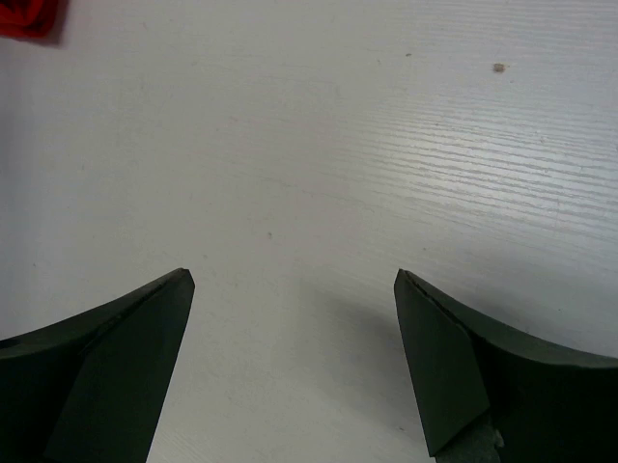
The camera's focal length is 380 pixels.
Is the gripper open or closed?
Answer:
The gripper is open, with a wide gap between its two fingers.
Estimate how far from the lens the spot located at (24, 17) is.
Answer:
around 412 mm
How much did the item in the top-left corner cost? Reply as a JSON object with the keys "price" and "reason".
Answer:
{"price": null, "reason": "The photo doesn't show what the item cost."}
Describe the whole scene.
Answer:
Two dark gripper fingers reach in from the bottom left and bottom right over a pale, mostly bare surface with faint lines and a few small dark specks. Part of a red object shows in the top-left corner, and light reflects off the surface toward the upper right.
